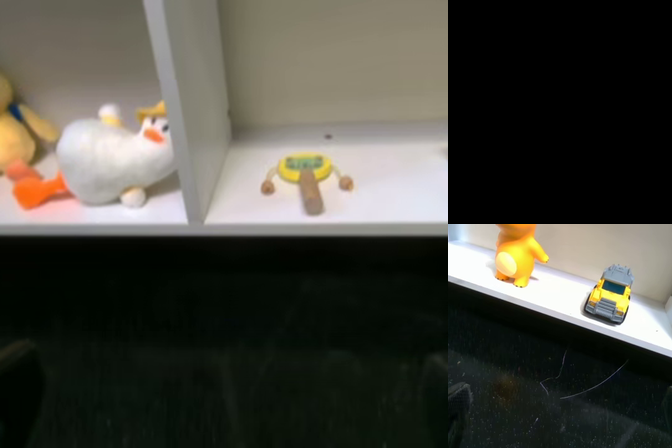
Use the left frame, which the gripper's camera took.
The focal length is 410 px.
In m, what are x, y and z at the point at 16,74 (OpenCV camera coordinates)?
(-0.230, -0.167, 0.459)

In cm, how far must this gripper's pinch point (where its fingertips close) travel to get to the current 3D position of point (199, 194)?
24.1

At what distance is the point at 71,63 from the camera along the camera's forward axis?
1.459ft

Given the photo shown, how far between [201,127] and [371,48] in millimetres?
218

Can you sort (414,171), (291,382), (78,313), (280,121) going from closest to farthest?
(291,382)
(414,171)
(78,313)
(280,121)

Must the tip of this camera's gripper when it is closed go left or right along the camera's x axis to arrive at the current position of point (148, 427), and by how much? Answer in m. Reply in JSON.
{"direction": "left", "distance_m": 0.058}

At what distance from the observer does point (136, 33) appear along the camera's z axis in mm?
420

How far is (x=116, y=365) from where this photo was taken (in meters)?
0.34

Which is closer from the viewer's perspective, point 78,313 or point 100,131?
point 100,131

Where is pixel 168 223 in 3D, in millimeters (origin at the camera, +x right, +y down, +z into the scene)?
(-47, 0, 348)

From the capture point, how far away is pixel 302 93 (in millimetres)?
459

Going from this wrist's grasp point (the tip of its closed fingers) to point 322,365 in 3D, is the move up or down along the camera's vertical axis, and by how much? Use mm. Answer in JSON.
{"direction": "down", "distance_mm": 80}

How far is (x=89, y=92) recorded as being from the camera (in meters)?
0.46

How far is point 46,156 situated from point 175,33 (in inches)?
11.27

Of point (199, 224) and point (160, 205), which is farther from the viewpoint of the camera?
point (160, 205)

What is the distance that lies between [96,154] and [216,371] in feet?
0.68

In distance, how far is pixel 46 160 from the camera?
1.587 feet

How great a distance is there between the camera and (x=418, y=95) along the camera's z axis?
1.454 ft

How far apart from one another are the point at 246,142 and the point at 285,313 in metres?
0.20

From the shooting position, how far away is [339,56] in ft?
1.41

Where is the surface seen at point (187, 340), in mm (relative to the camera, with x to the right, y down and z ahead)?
(-32, 101, 355)

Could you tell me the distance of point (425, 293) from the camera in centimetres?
36.1

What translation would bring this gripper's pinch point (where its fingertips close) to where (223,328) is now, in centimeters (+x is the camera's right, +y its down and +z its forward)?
(-0.4, 6.2, 26.1)

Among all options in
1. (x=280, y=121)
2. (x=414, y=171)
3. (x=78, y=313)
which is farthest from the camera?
(x=280, y=121)

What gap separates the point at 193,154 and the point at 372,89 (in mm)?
247

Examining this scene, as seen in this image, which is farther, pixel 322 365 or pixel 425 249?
pixel 425 249

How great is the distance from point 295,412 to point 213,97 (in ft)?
0.91
